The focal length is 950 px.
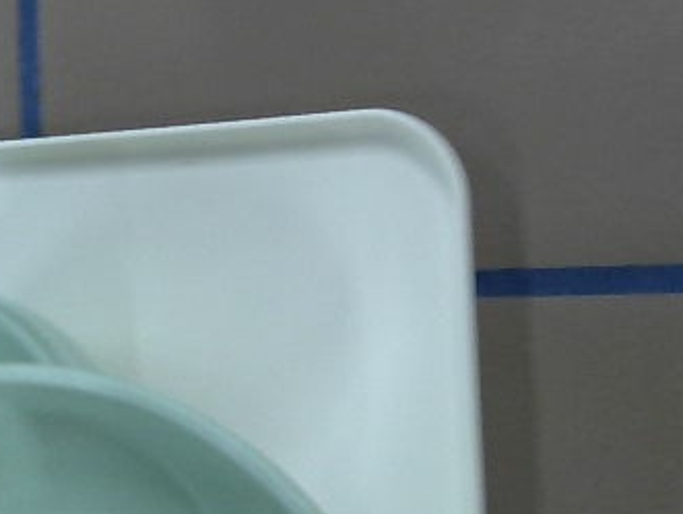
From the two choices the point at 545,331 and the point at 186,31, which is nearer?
the point at 545,331

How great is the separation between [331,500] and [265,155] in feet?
0.42

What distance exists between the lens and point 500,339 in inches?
12.92

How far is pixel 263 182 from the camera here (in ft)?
1.17

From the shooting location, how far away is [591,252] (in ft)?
1.05

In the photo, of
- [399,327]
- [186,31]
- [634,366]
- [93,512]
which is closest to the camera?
[93,512]

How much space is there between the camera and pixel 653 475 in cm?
31.1

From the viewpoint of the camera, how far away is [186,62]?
370mm

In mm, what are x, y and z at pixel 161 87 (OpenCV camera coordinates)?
(-70, -66, 372)

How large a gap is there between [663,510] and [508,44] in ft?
0.54

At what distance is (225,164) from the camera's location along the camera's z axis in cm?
36.1

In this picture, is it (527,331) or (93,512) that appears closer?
(93,512)

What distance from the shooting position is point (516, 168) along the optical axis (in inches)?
13.04

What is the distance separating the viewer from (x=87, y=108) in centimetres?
38.1

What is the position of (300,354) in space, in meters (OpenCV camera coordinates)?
(-0.015, 0.035, 0.347)

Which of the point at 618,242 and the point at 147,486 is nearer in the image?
the point at 147,486

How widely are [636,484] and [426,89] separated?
153 mm

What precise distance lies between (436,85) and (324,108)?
42 mm

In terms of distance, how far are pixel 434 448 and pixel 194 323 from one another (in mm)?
101

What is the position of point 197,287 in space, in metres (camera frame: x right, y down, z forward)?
(-0.055, 0.012, 0.360)

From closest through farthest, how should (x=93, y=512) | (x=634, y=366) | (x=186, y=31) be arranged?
(x=93, y=512), (x=634, y=366), (x=186, y=31)

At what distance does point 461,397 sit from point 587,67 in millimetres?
121

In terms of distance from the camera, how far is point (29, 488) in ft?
0.67
